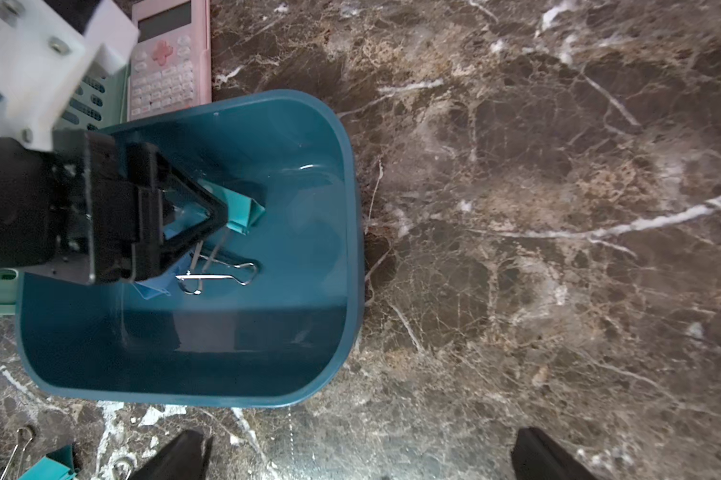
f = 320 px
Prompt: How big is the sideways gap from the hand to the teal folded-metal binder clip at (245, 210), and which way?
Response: 83 millimeters left

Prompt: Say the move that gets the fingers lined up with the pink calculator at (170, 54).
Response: 166 millimeters left, then 117 millimeters up

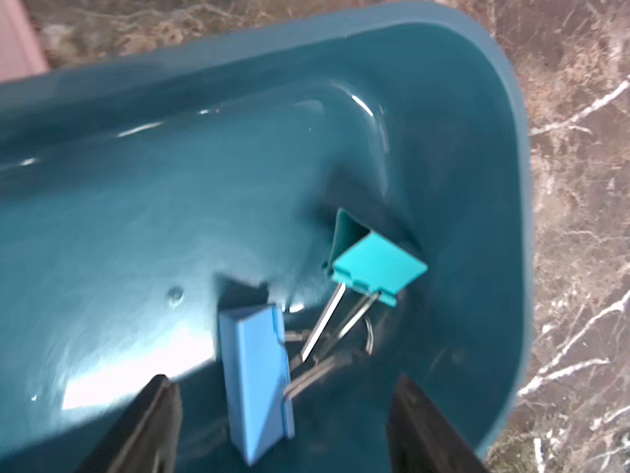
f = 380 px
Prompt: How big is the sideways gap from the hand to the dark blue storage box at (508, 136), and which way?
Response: 72 millimeters right

